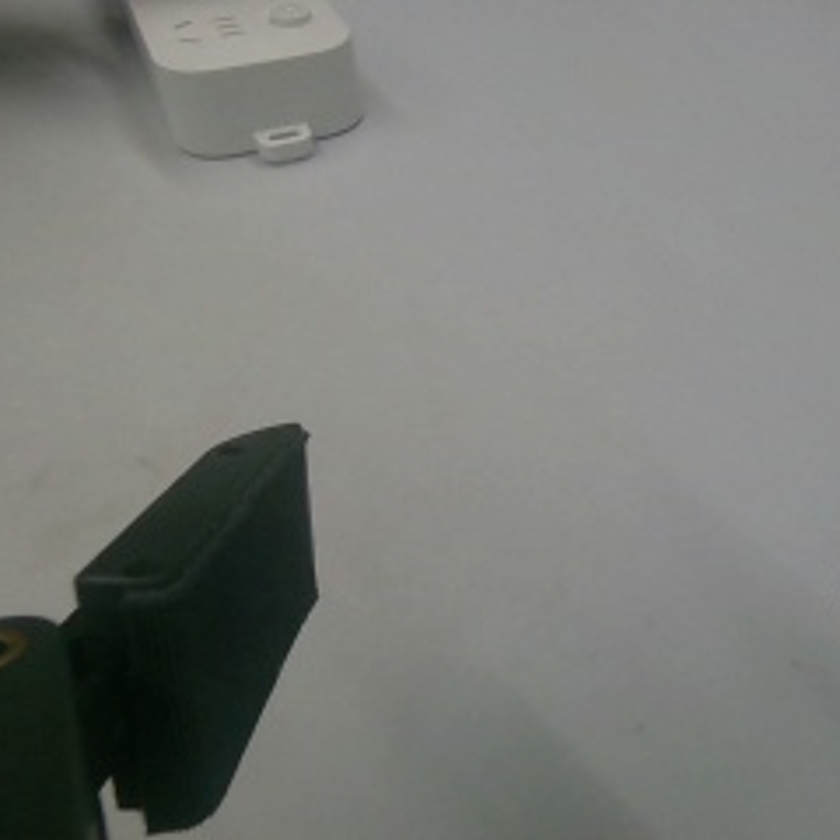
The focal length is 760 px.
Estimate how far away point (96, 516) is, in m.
0.17
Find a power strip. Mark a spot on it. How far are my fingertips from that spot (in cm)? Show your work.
Where the fingertips would meet: at (556, 463), depth: about 11.2 cm
Power strip: at (246, 57), depth: about 25.1 cm
Forward = object depth - fingertip depth = 25.1 - 11.2 = 13.9 cm
Right of the fingertips: about -9.1 cm
Down from the fingertips: about -12.6 cm
Total distance = sqrt(forward^2 + right^2 + down^2) = sqrt(13.9^2 + (-9.1)^2 + (-12.6)^2) = 20.9 cm
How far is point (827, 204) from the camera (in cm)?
26.4
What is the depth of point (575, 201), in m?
0.26
